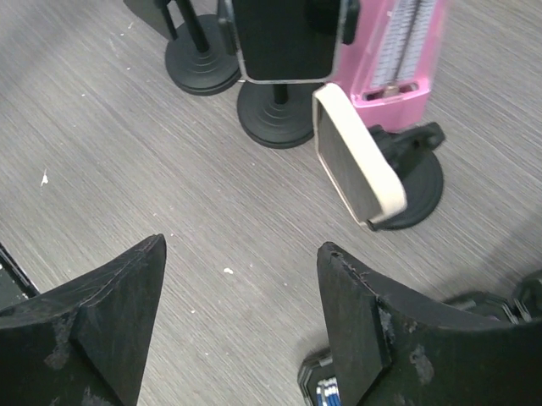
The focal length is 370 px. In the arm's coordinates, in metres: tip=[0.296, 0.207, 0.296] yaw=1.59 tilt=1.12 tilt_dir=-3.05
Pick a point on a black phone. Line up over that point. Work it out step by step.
Black phone: pixel (288, 30)
Going straight down, the gripper lands at: (279, 274)
Gap right in the image ≈ 0.021 m
Gap up in the image ≈ 0.155 m
Image right, in the arm's axes = (cos(yaw), sin(yaw)) = (cos(1.59), sin(1.59)) = (-0.019, 1.000)
Image up, in the arm's axes = (-sin(yaw), cos(yaw)) = (-1.000, -0.019)
Move = gap right * image right + gap up * image up = 0.021 * (-0.019, 1.000) + 0.155 * (-1.000, -0.019) = (-0.155, 0.018) m
Goal = tip + move = (0.296, 0.207) + (-0.155, 0.018) = (0.141, 0.225) m
Distance to move = sqrt((-0.155)^2 + 0.018^2) = 0.156 m
Lined up already (within 0.02 m)? 0.156 >= 0.02, so no
